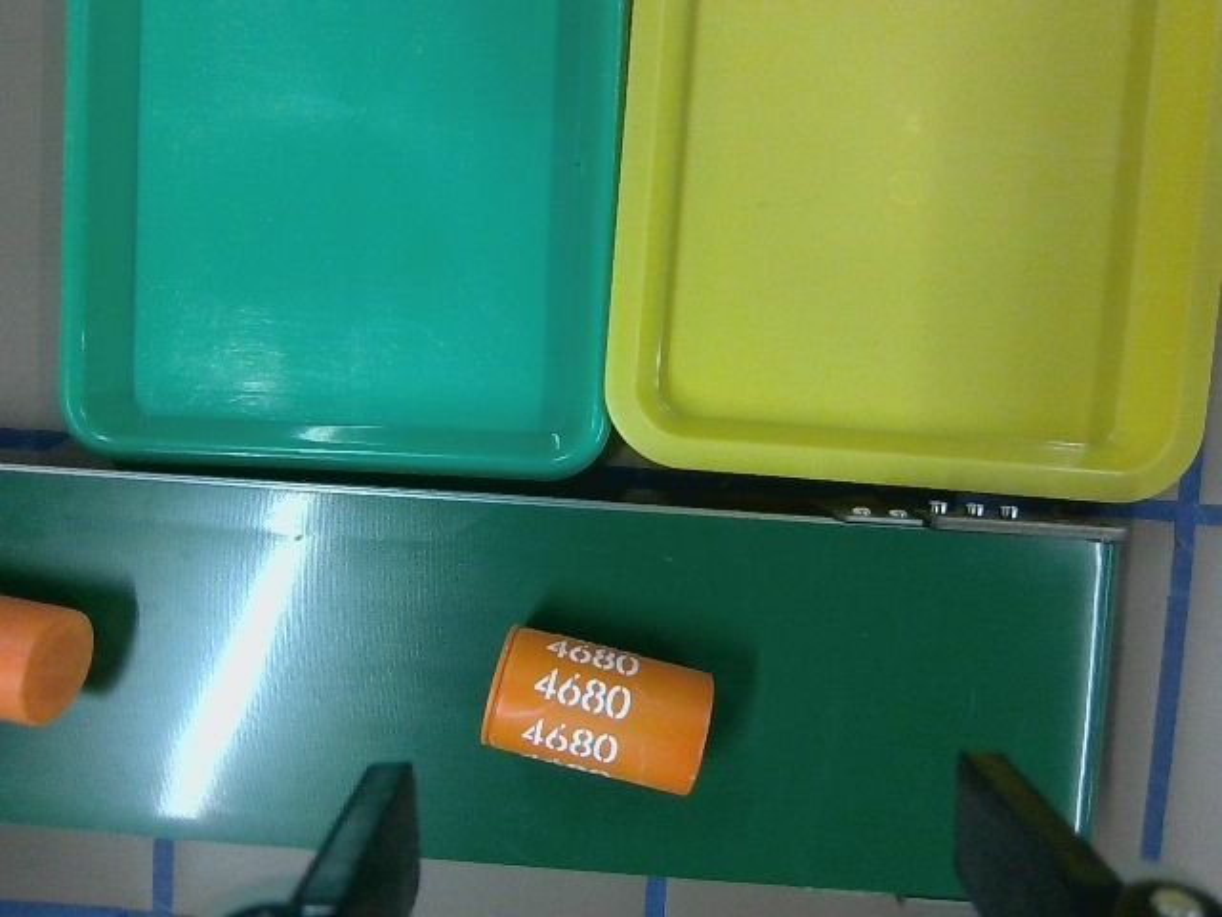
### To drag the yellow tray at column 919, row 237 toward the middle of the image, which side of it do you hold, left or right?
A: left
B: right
A: left

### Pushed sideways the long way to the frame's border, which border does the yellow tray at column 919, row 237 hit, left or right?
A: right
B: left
B: left

